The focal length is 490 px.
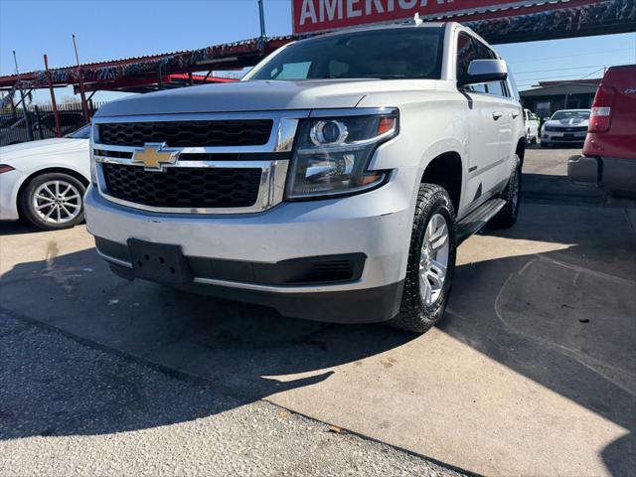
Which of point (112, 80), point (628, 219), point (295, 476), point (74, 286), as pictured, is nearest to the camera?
point (295, 476)

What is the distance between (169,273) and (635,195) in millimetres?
3618

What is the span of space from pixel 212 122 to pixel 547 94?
158 feet

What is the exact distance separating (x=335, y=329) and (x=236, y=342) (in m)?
0.62

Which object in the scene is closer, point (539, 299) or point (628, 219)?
point (539, 299)

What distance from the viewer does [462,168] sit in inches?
128

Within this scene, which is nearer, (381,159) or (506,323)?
(381,159)

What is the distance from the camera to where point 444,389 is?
240cm

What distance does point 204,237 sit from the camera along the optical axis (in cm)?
227

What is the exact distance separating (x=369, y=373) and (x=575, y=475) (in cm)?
102

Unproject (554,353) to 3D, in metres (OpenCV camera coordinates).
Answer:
(1.32, 0.64, 2.73)

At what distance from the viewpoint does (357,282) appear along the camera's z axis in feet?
7.29

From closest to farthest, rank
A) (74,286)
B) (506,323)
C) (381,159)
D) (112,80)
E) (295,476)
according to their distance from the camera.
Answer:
(295,476) < (381,159) < (506,323) < (74,286) < (112,80)

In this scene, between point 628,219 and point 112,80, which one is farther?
point 112,80

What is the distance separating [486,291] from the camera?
365cm

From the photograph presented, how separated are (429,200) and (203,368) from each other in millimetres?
1501

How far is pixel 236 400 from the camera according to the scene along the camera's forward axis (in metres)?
2.31

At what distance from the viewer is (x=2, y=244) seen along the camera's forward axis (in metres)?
5.39

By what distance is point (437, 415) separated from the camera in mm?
2188

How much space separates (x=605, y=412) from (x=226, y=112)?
2190 millimetres

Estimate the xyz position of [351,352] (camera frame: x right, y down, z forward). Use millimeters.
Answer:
(189, 644, 2766)

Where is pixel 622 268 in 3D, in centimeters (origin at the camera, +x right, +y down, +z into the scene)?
(260, 26, 418)

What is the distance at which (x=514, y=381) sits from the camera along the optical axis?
2.46 m
